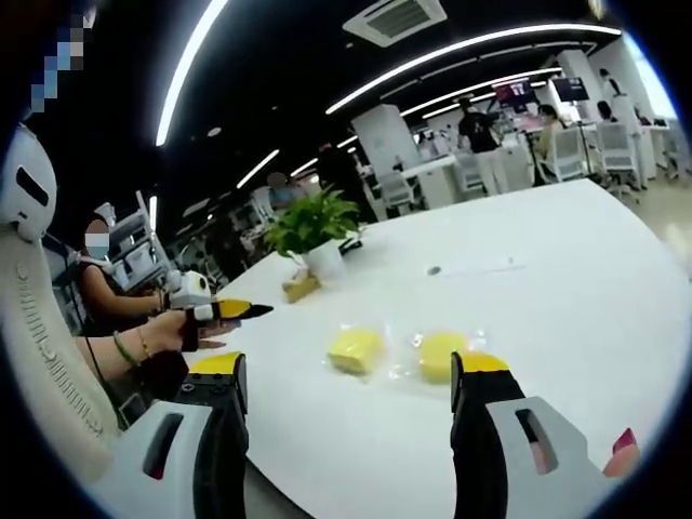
Prompt: Pick the nearer of the spot at pixel column 464, row 82 and the square block near column 355, row 349.
Response: the square block near column 355, row 349

Prompt: What's the distance between the round block near column 438, row 355 and the square block near column 355, row 349 (m)?
Response: 0.152 metres

Prompt: I want to know how far the spot at pixel column 293, row 442 is from the camera. Report lengths in m.
Response: 0.272 metres

Prompt: Seen from the camera, which is farther off, the round block near column 438, row 355 or the plant near column 314, row 227?
Response: the plant

Prompt: Is the camera closer to the spot at pixel column 311, row 257 than to the spot at pixel column 209, row 115? Yes or no?
Response: yes

Prompt: Seen from the camera, which is farther off, the spot at pixel column 394, row 196 or the spot at pixel column 254, row 363?
Response: the spot at pixel column 394, row 196

Prompt: Let me know the depth of the spot at pixel column 401, row 411. Report lengths in m.
Response: 0.268 metres

Prompt: what's the real distance the plant near column 314, row 227 to the spot at pixel column 293, row 442
Report lengths in m.
Response: 0.667 metres

